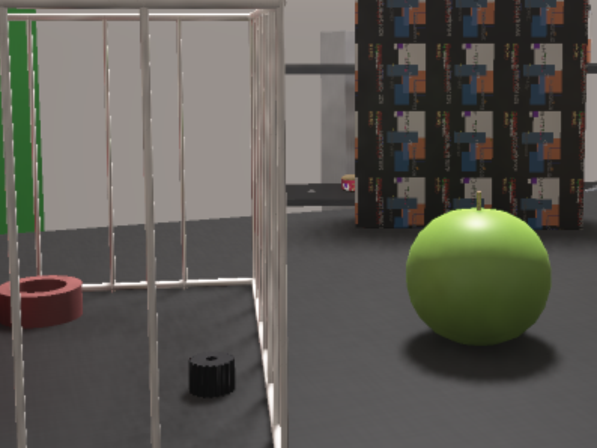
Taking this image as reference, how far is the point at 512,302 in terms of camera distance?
1.608 ft

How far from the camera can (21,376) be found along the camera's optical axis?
13.77 inches

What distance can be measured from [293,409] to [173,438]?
0.192 feet

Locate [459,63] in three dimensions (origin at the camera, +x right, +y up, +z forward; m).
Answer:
(0.140, 0.139, 0.801)

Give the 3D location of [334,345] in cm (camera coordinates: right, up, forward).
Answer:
(2.1, -6.7, 53.2)

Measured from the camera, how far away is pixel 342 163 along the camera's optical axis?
101.72 inches

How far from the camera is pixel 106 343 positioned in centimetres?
54.3

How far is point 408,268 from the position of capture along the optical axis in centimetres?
52.3

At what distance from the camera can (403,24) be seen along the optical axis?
0.799m

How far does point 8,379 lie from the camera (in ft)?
1.610

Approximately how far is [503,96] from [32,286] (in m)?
0.424

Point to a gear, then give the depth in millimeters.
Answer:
[211, 375], 457 millimeters

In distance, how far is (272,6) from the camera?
1.082ft
